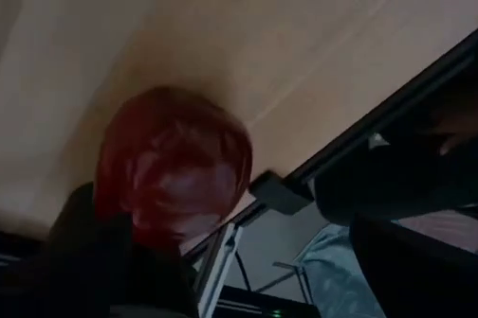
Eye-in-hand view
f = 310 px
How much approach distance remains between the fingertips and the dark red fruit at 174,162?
Approx. 1.0 inches
